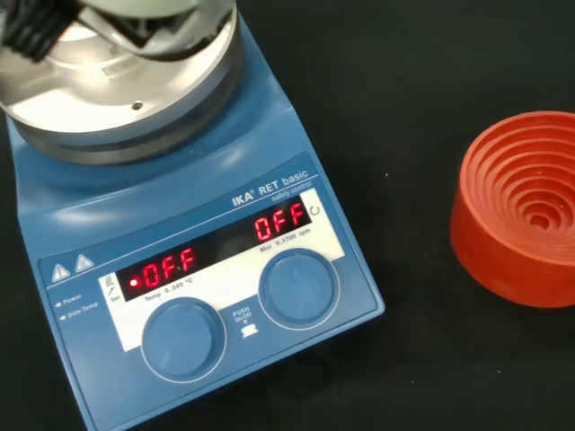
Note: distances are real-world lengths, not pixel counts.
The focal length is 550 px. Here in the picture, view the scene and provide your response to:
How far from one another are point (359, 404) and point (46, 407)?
6.69 inches

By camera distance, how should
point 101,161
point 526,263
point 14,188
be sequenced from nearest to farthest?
point 526,263 → point 101,161 → point 14,188

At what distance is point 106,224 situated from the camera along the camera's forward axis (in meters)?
0.291

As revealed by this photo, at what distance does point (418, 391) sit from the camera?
287 mm

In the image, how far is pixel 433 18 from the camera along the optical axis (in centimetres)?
41.3

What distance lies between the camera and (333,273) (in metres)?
0.283

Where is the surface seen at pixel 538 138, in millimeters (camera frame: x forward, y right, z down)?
(309, 139, -43)

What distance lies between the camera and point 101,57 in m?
0.285

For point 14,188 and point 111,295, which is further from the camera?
point 14,188

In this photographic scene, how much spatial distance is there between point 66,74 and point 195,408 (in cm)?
19.0

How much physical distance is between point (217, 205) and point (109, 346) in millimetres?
89

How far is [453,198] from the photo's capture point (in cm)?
33.9

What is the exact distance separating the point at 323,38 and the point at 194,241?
0.209m

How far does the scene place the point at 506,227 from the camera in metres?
0.285

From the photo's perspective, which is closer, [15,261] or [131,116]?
[131,116]

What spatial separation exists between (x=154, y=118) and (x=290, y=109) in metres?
0.075

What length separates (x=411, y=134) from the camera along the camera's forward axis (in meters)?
0.365

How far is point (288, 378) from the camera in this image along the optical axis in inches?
11.69

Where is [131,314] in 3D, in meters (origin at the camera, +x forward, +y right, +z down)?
(0.279, -0.080, 0.050)

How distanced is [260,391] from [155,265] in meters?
0.088

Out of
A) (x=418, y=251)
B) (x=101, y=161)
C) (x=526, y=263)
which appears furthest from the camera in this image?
(x=418, y=251)

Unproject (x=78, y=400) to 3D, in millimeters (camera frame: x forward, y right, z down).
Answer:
(270, -103, 90)

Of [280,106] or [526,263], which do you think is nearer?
[526,263]
